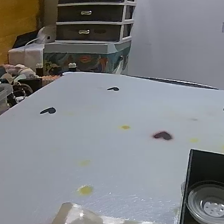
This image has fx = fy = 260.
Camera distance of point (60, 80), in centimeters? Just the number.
65.2
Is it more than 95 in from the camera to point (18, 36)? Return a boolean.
False
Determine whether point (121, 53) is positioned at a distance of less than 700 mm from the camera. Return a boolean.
False
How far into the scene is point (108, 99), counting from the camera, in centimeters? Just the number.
52.3
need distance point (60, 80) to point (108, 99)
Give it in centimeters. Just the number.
18.7
